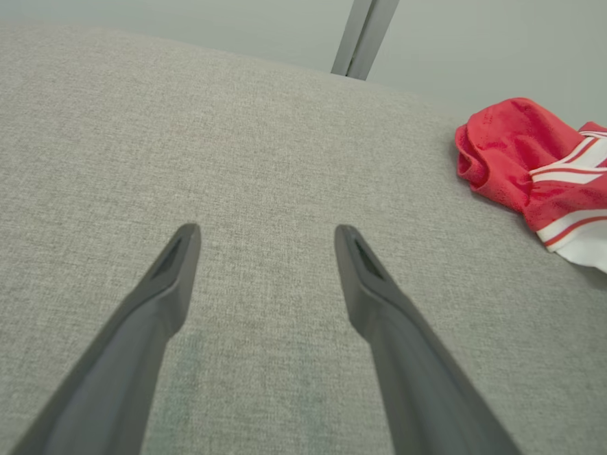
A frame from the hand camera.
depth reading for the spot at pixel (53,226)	15 cm
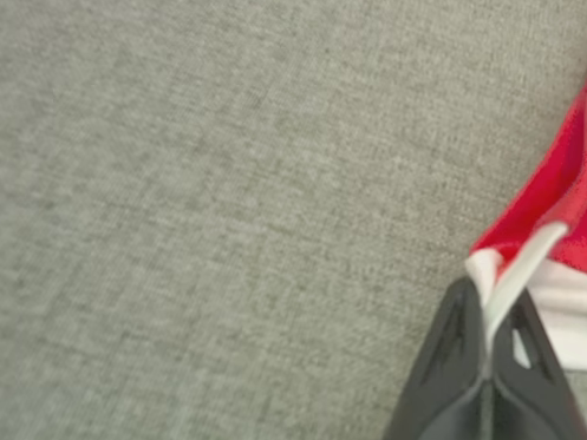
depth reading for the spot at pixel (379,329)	9 cm
